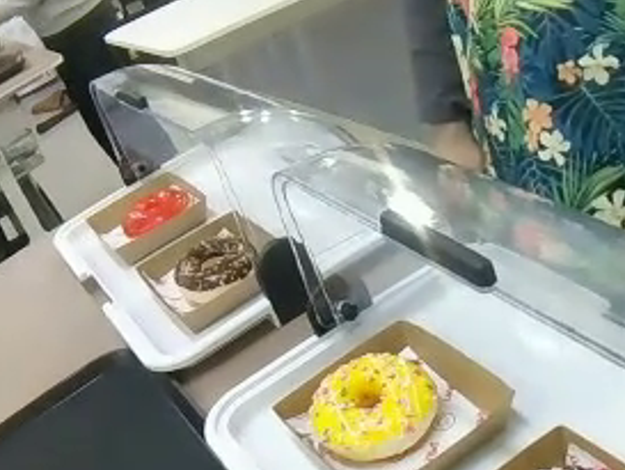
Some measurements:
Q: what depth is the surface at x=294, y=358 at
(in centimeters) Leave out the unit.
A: 68.4
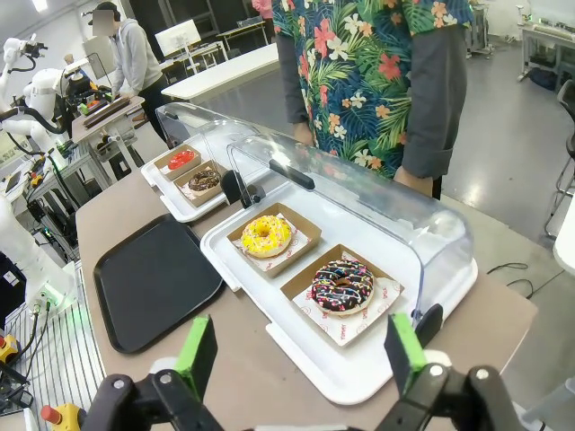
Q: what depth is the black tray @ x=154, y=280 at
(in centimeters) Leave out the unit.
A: 63.5
